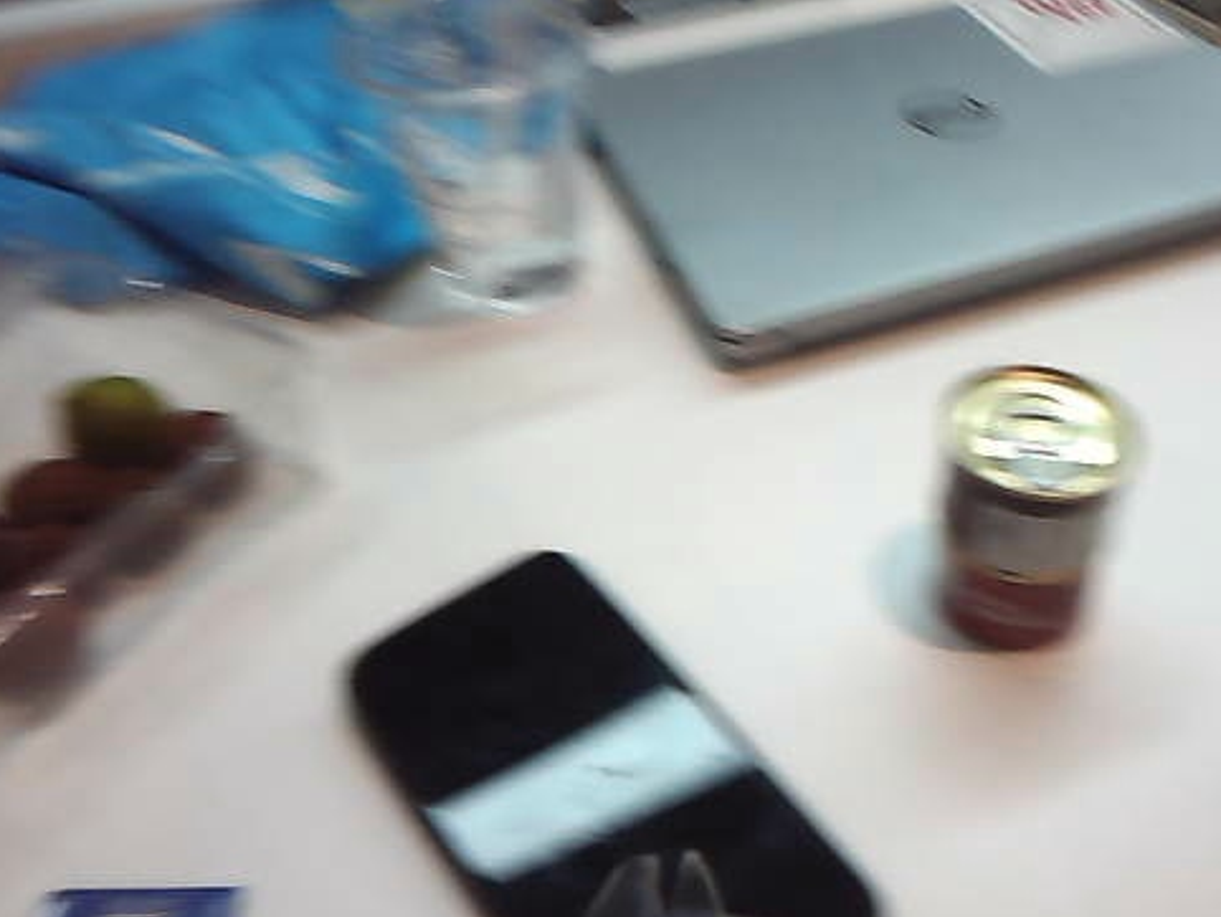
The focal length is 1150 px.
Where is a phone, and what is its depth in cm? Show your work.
Pixel: (548, 748)
Edges: (488, 915), (723, 719)
Size in pixels = √((723 - 488)² + (915 - 719)²) = 306 px
Real size ≈ 8.1 cm
Distance from the camera = focal length × real size / size in pixels = 1150 × 8.1 / 306 = 30.4 cm
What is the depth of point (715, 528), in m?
0.400
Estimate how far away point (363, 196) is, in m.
0.494
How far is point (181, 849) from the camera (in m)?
0.318
